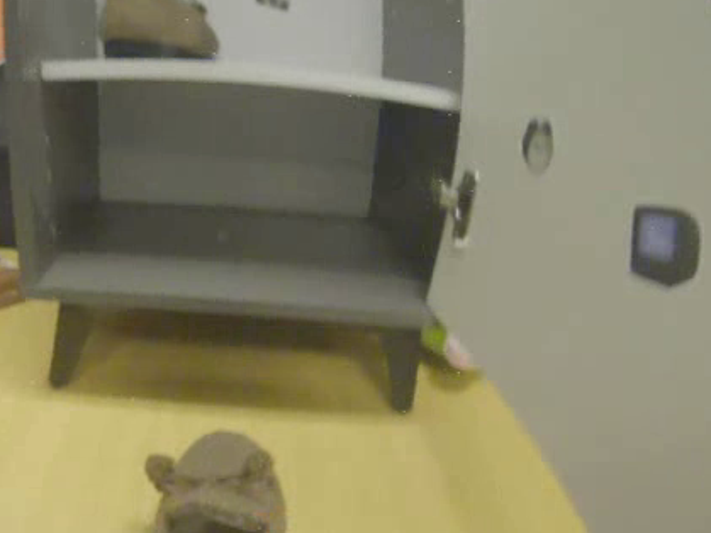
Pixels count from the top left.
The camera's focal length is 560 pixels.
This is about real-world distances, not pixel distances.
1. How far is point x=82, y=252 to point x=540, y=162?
42 centimeters
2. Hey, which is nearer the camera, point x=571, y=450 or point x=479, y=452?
Point x=571, y=450
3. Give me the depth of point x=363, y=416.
55 centimeters
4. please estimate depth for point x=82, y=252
49 centimeters
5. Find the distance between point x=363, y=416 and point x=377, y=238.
25 centimeters
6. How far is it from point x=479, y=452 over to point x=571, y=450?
26 centimeters
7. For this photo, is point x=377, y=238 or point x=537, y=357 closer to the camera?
Point x=537, y=357
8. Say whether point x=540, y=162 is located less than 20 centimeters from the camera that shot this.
Nope
